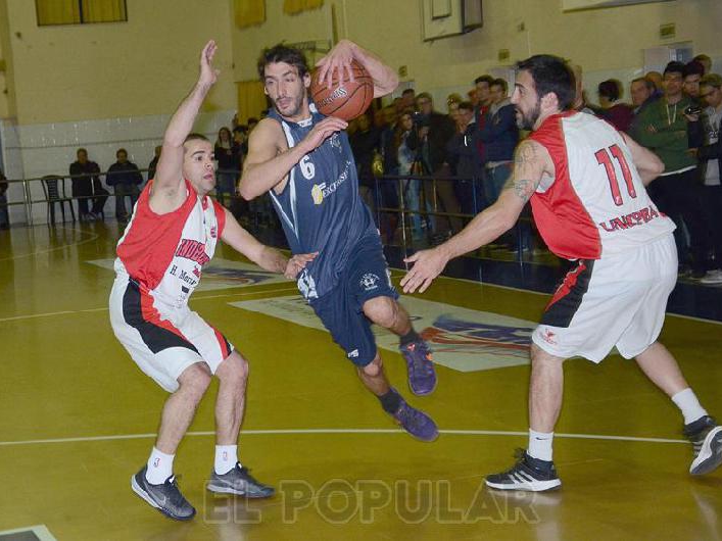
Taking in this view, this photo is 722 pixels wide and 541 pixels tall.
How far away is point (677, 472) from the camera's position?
501cm

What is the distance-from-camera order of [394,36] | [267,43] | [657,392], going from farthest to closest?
[267,43]
[394,36]
[657,392]

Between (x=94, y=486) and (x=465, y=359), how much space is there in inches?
128

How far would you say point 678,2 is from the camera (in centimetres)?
1157

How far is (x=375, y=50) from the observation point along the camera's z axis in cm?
1876

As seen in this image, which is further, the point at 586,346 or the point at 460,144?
the point at 460,144

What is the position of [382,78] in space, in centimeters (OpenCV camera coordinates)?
(11, -103, 572)

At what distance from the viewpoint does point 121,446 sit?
6.00m

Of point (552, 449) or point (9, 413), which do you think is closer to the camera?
point (552, 449)

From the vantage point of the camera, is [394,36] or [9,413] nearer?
[9,413]

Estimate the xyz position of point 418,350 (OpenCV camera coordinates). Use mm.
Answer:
(289, 406, 5423)

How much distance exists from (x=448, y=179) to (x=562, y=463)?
724 cm

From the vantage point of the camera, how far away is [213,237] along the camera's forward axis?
5.00 m

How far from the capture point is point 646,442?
553 cm

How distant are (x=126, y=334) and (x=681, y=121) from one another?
6.32 m

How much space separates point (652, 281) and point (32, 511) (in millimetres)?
2989

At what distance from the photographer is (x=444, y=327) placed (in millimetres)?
9023

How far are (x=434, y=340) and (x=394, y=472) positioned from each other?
329cm

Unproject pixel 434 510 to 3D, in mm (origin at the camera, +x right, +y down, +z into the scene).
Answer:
(320, 1047, 4664)

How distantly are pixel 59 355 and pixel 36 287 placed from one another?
4.56 metres

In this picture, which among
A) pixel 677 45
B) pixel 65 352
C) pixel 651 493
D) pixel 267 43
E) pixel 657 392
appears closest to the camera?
pixel 651 493

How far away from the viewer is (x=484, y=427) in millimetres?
6019

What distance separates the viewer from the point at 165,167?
4647mm
